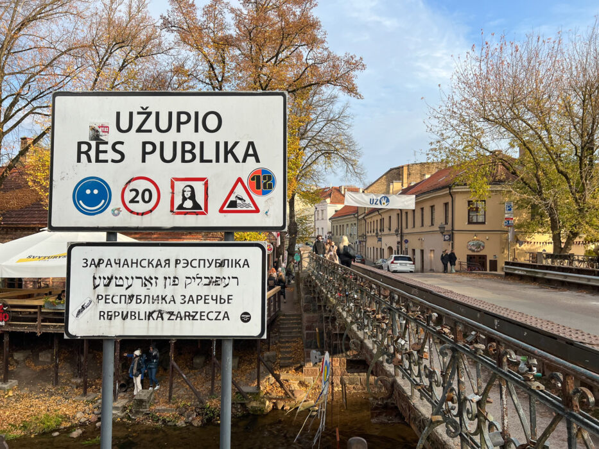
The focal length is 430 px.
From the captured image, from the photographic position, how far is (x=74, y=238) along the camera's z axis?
1209 centimetres

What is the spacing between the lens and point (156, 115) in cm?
229

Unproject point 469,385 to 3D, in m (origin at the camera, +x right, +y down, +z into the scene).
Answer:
(1.66, 1.57, 4.17)

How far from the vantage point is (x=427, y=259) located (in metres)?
36.2

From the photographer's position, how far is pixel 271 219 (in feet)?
7.17

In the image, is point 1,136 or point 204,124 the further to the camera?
point 1,136

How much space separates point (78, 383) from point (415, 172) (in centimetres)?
4899

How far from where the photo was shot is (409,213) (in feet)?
135

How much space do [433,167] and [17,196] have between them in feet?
152

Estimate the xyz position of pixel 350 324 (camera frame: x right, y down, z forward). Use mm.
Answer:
(1059, 2058, 8805)

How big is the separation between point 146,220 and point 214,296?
0.54 meters

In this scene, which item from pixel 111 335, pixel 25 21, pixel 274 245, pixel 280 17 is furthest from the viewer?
pixel 274 245

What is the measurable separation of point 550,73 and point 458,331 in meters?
20.1

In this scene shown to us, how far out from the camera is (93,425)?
1502 cm

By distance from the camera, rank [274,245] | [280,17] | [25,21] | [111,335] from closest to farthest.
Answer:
[111,335]
[25,21]
[280,17]
[274,245]

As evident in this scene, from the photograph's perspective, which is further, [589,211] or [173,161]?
[589,211]

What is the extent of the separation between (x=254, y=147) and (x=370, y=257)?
56.8 metres

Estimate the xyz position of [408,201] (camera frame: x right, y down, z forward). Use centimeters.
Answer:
(678, -142, 2655)

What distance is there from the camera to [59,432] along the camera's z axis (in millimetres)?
14484

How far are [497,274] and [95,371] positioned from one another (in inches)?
743

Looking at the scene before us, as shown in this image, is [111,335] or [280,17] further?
[280,17]

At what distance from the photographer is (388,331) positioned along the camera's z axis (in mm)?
6230

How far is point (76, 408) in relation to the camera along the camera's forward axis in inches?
618
